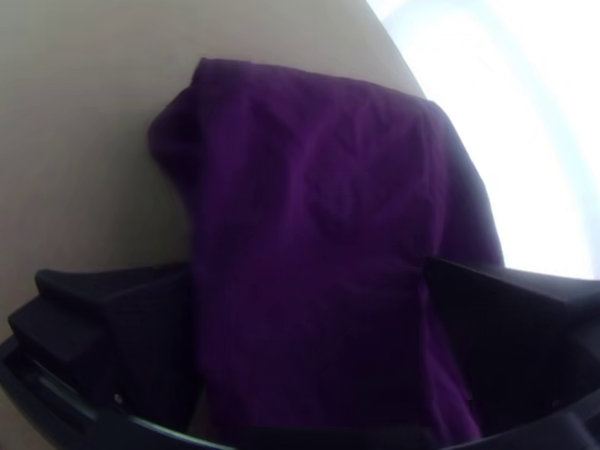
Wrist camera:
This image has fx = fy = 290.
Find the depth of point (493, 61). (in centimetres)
39.9
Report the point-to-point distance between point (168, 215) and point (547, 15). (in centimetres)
65.8
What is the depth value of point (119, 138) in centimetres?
7.9
